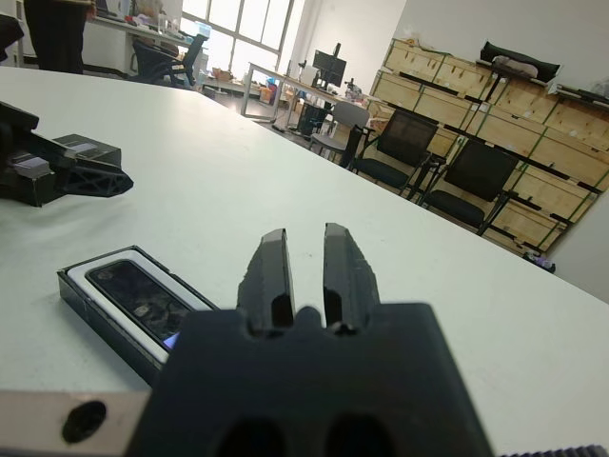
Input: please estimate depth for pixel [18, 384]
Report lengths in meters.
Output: About 0.13 meters.
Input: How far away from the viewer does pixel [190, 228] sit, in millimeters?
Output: About 281 millimeters.
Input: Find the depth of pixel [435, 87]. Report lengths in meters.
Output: About 2.49 meters.
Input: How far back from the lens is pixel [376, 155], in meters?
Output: About 2.53 meters.
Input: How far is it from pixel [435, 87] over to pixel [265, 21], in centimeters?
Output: About 292 centimeters.
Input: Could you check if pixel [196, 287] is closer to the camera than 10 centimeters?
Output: No.
